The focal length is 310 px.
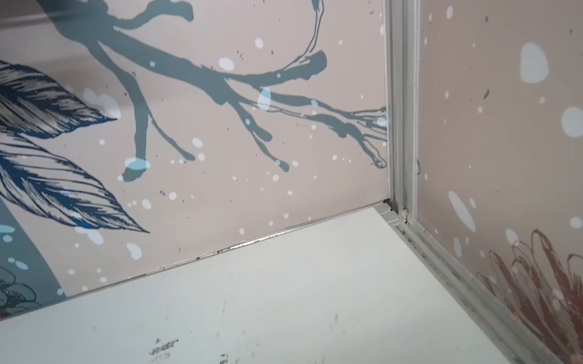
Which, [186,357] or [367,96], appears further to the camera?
[367,96]

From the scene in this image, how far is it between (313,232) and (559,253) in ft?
1.074

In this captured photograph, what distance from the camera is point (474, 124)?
0.347m

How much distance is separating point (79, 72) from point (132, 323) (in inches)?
11.82

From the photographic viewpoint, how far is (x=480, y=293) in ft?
1.257

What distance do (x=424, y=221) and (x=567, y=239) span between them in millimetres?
268

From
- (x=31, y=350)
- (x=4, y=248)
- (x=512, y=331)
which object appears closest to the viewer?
(x=512, y=331)

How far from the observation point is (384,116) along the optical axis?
51.3 centimetres

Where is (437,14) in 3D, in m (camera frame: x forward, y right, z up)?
(0.378, 0.183, 0.193)

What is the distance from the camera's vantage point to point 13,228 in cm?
48.0

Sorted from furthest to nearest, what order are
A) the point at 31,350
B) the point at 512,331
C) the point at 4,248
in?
1. the point at 4,248
2. the point at 31,350
3. the point at 512,331

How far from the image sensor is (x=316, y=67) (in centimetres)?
47.1

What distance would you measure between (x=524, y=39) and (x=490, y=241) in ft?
0.716

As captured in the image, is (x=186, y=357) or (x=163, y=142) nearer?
(x=186, y=357)

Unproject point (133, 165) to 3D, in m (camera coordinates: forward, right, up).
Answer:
(0.481, -0.222, 0.019)

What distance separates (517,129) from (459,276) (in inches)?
8.88

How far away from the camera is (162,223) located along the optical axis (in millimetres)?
515

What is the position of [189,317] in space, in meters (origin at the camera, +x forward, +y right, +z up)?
(0.398, -0.126, -0.162)

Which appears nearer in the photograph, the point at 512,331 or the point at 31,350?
the point at 512,331

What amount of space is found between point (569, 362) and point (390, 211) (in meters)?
0.323

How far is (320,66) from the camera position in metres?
0.470

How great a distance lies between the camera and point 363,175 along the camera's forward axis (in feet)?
1.790

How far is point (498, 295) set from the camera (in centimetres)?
36.3
